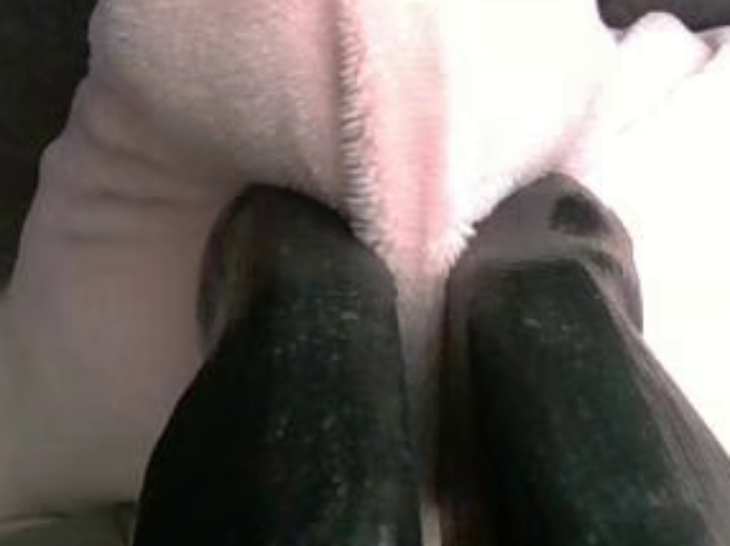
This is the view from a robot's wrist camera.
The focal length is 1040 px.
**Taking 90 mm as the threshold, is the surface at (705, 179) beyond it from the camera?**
Yes.

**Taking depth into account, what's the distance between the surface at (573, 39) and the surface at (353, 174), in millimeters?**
28

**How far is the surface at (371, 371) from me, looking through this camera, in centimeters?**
6.5

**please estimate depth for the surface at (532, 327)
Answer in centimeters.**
6.9

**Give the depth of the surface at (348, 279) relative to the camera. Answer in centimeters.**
7.2

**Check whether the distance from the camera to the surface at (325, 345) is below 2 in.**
No.

